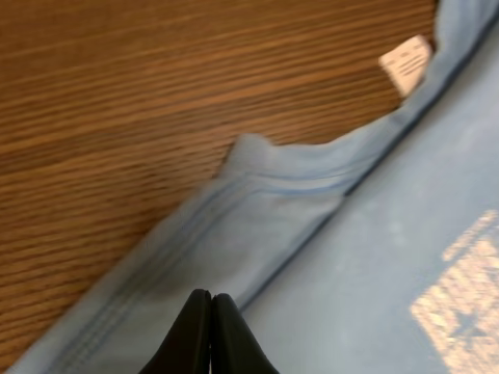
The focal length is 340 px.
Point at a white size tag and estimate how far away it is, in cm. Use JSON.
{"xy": [404, 61], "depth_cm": 16.7}
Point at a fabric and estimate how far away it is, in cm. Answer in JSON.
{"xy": [342, 286], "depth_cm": 14.7}
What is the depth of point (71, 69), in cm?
15.5
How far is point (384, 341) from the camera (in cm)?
14.5
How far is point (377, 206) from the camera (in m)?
0.15
